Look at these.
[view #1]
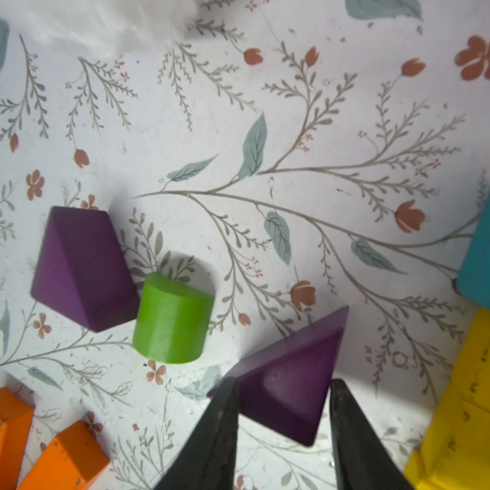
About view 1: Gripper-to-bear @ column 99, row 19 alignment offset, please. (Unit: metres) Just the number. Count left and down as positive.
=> +0.061, -0.108
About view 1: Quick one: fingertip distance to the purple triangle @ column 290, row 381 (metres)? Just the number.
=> 0.005
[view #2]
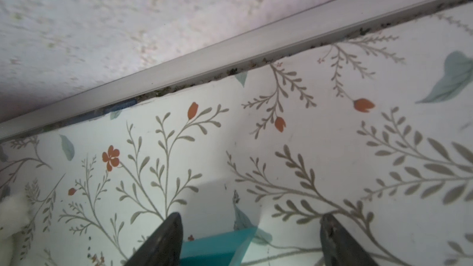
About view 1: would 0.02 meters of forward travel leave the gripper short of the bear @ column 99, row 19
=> yep
